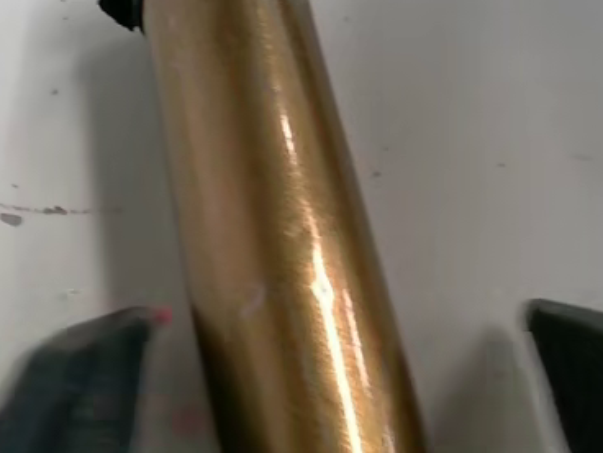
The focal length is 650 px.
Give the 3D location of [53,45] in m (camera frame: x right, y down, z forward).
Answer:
(-0.049, -0.036, 0.128)

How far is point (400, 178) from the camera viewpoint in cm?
11.9

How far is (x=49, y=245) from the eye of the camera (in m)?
0.111

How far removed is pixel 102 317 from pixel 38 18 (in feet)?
0.222

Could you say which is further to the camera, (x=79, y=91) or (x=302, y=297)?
(x=79, y=91)

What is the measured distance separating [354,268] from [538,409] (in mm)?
41

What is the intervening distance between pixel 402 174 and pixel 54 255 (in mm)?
63

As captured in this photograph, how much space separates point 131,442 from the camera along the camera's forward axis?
0.086 meters

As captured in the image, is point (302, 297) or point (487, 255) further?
point (487, 255)

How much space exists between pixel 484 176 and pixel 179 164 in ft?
0.183

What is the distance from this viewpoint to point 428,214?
0.381 ft

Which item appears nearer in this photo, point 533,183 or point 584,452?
point 584,452

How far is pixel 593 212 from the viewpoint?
0.118 meters

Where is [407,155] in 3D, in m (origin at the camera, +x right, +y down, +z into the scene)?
(0.019, -0.013, 0.121)

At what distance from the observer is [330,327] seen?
0.271 ft

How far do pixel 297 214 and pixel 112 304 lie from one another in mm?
39

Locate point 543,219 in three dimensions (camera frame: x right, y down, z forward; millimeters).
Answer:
(43, -1, 117)

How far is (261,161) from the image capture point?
0.298 feet

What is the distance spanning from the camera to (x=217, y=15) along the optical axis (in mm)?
96

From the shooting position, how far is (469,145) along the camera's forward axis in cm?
12.2
